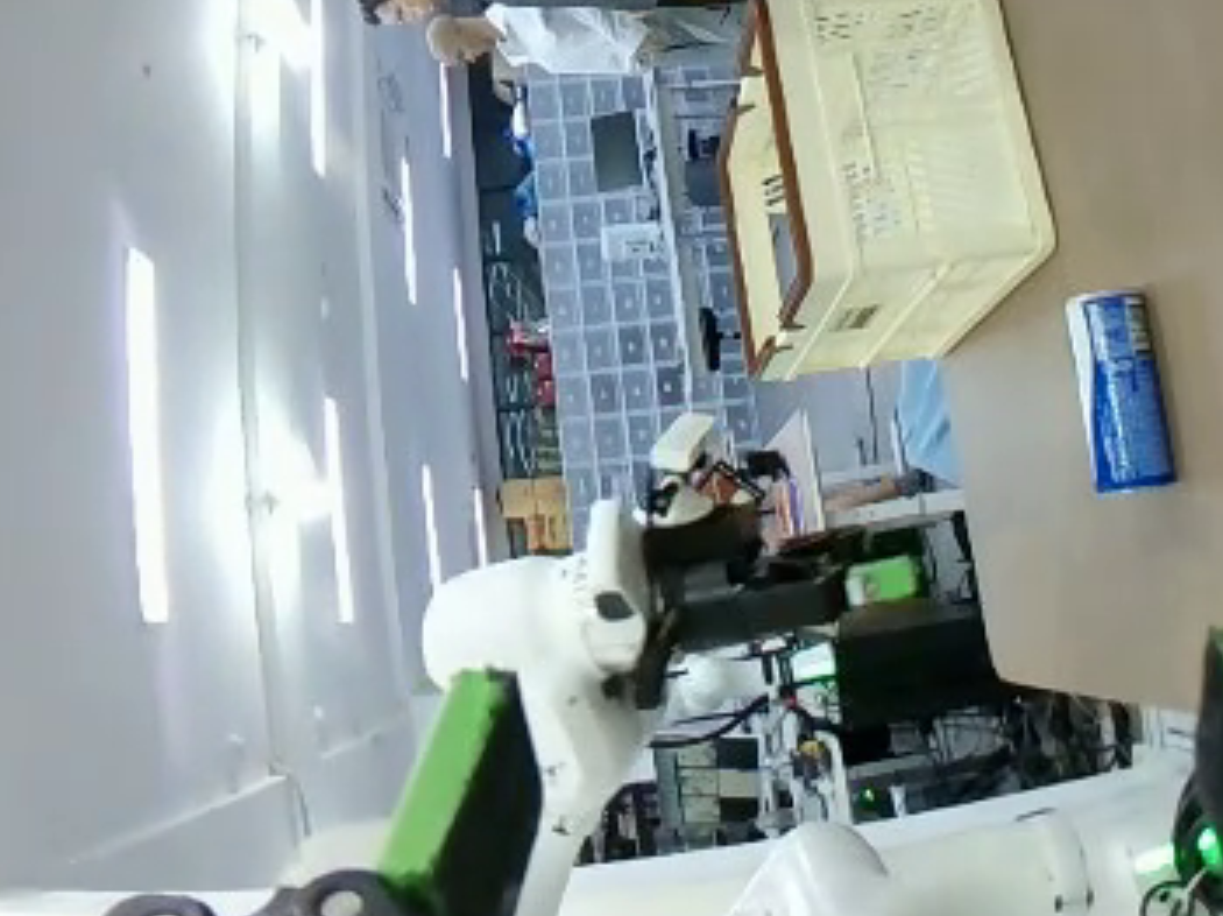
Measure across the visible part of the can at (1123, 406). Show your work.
True size ≈ 12.7 cm
Endpoints: (1105, 295), (1137, 488)
Size in the image = √((1137 − 1105)² + (488 − 295)²) = 196 px
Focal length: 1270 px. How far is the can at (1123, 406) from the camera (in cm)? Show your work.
Depth = focal length × true size / size in the image = 1270 × 12.7 / 196 = 82.3 cm
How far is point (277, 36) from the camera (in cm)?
472.1
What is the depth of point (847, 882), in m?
0.945
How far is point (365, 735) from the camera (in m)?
4.700
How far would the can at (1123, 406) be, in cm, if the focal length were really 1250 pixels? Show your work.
Depth = focal length × true size / size in the image = 1250 × 12.7 / 196 = 81.0 cm
